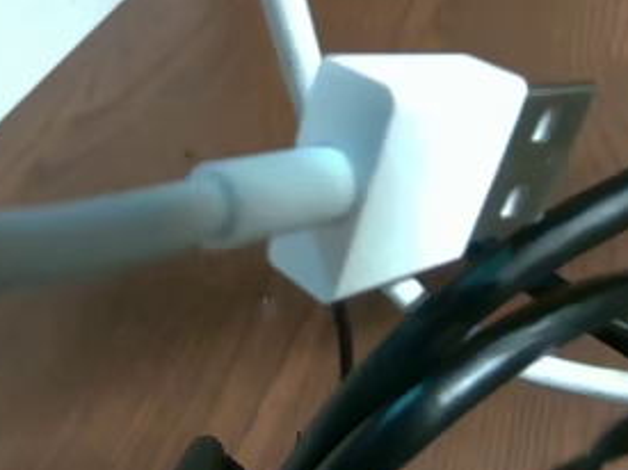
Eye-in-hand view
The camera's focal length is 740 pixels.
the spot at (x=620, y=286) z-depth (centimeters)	9.2
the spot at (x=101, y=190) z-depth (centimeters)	57.5
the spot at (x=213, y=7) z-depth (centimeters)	77.8
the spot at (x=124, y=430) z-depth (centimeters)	42.7
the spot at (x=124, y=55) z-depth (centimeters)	71.7
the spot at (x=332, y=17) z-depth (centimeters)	75.9
